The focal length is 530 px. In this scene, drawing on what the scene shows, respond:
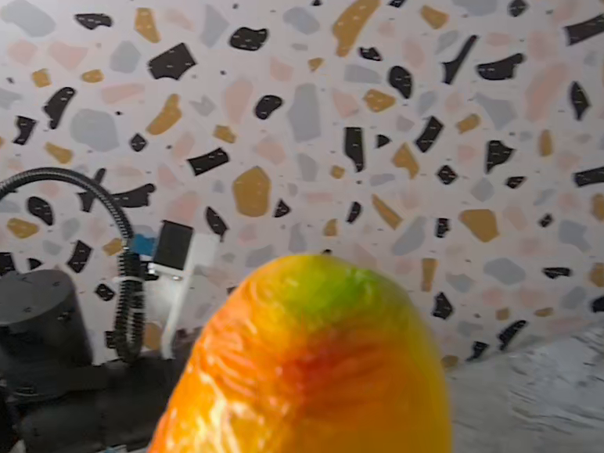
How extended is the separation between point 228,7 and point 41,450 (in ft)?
1.588

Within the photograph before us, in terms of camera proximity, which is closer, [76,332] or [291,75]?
[76,332]

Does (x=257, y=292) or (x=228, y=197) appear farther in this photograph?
(x=228, y=197)

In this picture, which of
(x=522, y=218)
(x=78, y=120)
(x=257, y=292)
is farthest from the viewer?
(x=522, y=218)

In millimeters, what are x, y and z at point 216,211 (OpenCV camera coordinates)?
(-118, -19, 704)

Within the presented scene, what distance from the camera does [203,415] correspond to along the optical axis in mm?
73

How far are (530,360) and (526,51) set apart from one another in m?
0.373

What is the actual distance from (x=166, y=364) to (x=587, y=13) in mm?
629

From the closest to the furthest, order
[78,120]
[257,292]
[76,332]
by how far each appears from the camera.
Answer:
[257,292] → [76,332] → [78,120]

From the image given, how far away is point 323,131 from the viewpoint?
685 mm

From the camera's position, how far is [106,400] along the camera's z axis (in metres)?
0.349

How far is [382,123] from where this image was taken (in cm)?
68.8

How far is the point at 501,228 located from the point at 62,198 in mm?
596

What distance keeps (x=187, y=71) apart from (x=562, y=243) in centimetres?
56.1

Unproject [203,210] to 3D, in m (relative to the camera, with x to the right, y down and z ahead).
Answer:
(-0.135, -0.021, 0.703)

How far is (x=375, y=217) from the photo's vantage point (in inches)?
28.73

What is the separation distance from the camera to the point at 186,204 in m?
0.697

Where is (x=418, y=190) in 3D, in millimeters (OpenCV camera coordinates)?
(154, -46, 722)

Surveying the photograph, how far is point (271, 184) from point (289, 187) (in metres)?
0.023

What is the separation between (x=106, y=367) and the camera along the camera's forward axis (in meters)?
0.357

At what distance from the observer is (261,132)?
67.7 cm

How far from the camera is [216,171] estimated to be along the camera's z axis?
2.256ft

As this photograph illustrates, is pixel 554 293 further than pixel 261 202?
Yes
